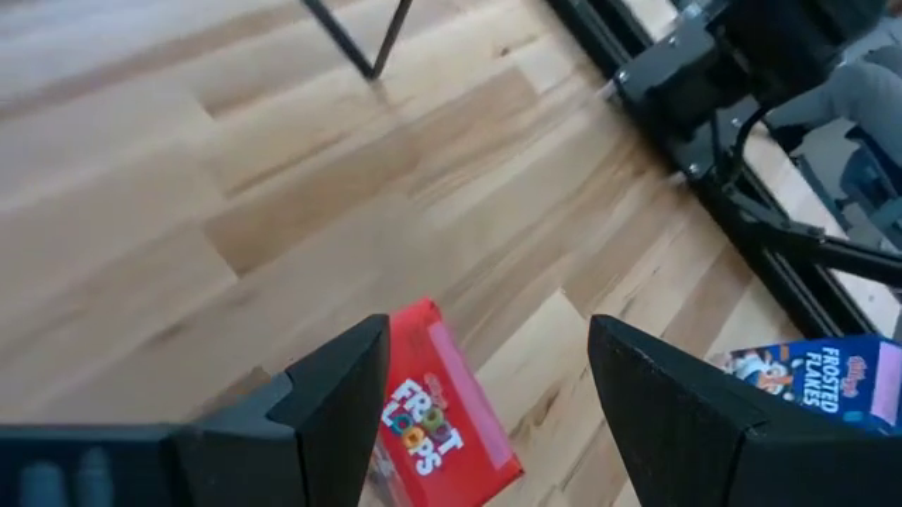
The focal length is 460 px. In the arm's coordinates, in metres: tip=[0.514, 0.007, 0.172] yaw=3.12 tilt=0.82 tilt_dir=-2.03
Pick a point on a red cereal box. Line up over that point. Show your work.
Red cereal box: at (446, 464)
Going straight down, the gripper lands at: (420, 365)
Gap right in the image ≈ 0.011 m
Gap up in the image ≈ -0.031 m
Image right, in the arm's axes = (cos(yaw), sin(yaw)) = (cos(3.12), sin(3.12)) = (-1.000, 0.022)
Image up, in the arm's axes = (-sin(yaw), cos(yaw)) = (-0.022, -1.000)
Move = gap right × image right + gap up × image up = 0.011 × (-1.000, 0.022) + (-0.031) × (-0.022, -1.000) = (-0.010, 0.031) m
Goal = tip + move = (0.514, 0.007) + (-0.010, 0.031) = (0.504, 0.038) m
Length of the move = √((-0.010)² + 0.031²) = 0.033 m
Lined up to begin with (within 0.02 m)? 0.033 ≥ 0.02, so no
